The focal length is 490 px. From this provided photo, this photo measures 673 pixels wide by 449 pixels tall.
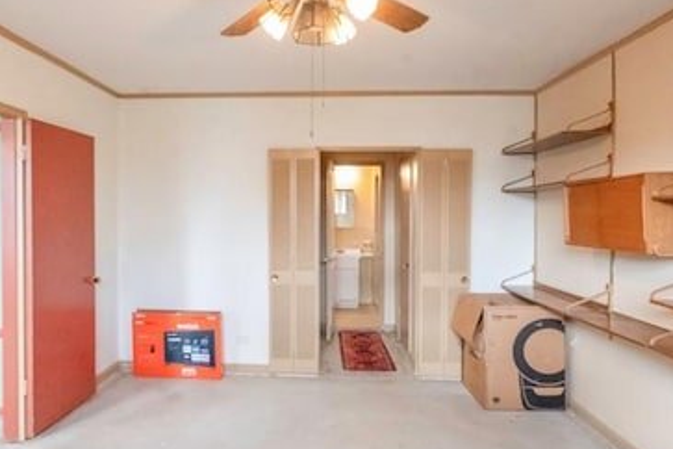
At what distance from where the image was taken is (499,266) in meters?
4.45

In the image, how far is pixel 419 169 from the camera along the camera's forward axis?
436 cm

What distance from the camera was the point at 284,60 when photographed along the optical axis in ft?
11.4

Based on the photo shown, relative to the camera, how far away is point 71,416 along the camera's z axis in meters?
3.29

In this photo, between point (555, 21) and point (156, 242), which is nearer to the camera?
point (555, 21)

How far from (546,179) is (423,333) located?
64.2 inches

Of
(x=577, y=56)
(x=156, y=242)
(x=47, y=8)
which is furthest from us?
(x=156, y=242)

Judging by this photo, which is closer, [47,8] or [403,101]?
[47,8]

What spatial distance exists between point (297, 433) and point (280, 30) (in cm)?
244

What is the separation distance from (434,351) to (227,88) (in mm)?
2887

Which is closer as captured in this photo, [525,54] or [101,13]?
[101,13]

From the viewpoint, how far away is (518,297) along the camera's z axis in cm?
411

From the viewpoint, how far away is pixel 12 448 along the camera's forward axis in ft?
9.22

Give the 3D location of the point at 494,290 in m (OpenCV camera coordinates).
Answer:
(1.35, 0.59, 4.45)

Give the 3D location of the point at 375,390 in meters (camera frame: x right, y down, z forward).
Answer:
(0.30, 1.36, 4.04)

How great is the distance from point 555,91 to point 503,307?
175 cm

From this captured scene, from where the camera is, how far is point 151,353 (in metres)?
4.18

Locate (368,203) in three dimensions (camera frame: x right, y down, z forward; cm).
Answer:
(47, -33, 813)

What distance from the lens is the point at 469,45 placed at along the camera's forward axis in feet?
10.7

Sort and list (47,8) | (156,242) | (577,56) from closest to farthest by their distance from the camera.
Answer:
(47,8) → (577,56) → (156,242)

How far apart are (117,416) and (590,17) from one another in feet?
12.7

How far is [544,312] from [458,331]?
0.69 metres

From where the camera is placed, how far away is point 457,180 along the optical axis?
4.38 meters
